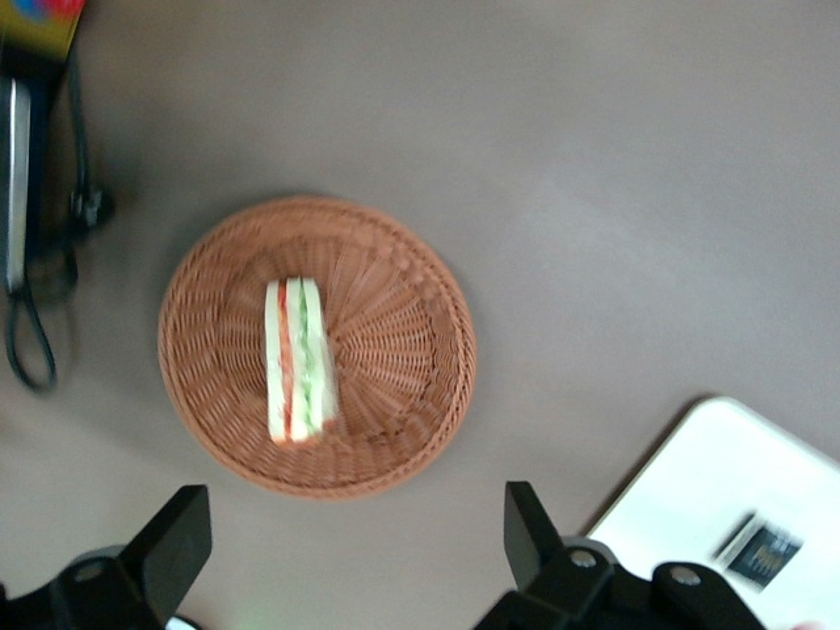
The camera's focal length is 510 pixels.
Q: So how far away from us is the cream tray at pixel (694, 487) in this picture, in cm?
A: Roughly 56.6 centimetres.
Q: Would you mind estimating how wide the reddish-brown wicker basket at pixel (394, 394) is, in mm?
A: 291 millimetres wide.
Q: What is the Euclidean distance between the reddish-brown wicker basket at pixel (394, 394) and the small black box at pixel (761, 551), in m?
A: It's about 0.455 metres.
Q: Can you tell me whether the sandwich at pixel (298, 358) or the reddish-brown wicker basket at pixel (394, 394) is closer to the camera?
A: Going with the sandwich.
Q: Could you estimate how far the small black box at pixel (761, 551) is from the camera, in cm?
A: Somewhere near 57.3 centimetres.
